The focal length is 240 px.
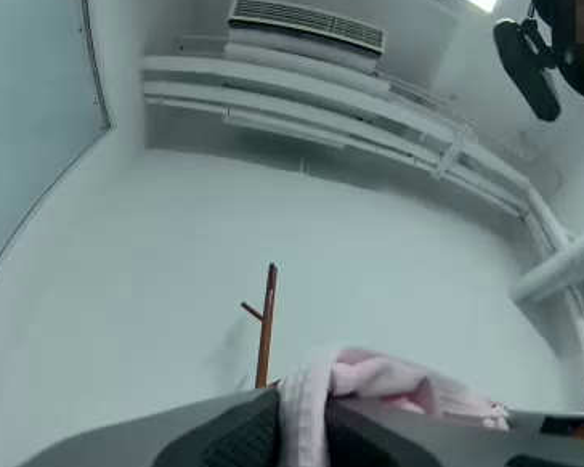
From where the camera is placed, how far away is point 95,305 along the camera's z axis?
2.320 ft

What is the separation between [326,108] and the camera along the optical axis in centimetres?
124.7

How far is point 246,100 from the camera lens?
1.18 m

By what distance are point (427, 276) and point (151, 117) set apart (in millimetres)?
1749

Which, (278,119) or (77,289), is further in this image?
(278,119)

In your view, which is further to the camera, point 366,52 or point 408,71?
point 408,71

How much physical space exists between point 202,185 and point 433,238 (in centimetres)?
134.7

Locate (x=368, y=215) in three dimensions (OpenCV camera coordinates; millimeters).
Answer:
(422, -104, 1325)

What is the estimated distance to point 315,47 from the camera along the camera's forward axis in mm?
1093

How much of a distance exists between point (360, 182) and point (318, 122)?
0.46 meters

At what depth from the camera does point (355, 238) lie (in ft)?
3.93

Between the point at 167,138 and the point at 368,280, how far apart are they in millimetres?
1398

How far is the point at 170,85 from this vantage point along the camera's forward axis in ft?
3.57

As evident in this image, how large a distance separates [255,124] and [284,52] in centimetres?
40.9

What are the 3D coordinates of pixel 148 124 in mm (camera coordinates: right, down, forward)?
(-804, -644, 1231)

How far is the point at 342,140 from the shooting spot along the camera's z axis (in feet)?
4.34

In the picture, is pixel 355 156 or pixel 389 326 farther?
pixel 355 156

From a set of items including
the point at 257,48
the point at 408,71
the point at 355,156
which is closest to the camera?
the point at 257,48

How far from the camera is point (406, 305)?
3.334 ft

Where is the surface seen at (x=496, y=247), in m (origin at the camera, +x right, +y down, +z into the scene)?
(1.539, 0.059, 1.522)

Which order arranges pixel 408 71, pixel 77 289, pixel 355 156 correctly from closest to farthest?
pixel 77 289, pixel 408 71, pixel 355 156

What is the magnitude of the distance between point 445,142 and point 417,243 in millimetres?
625

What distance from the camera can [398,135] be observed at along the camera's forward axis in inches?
51.95
